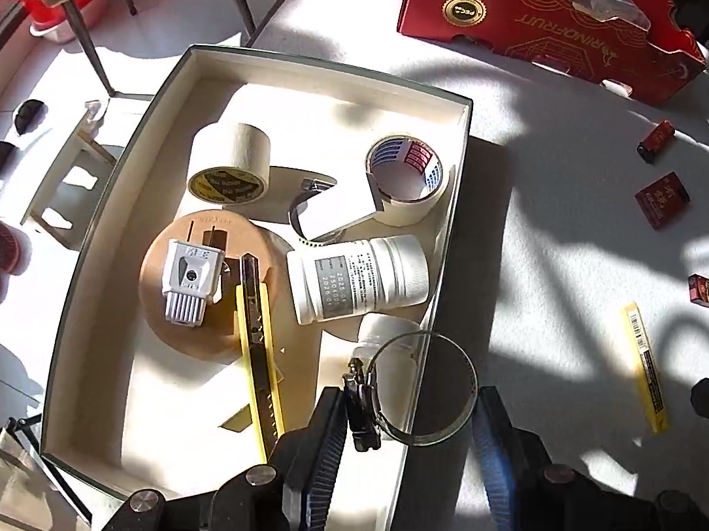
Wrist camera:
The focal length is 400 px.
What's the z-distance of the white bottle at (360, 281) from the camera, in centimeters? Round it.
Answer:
Looks like 19 cm.
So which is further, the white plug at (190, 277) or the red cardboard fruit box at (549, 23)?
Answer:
I think the red cardboard fruit box.
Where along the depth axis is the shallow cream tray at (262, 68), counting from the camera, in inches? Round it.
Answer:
9 in.
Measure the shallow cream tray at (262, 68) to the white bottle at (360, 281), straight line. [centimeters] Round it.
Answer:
Approximately 18 cm.
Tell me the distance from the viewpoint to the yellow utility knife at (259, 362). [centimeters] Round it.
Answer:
Maybe 19 cm.
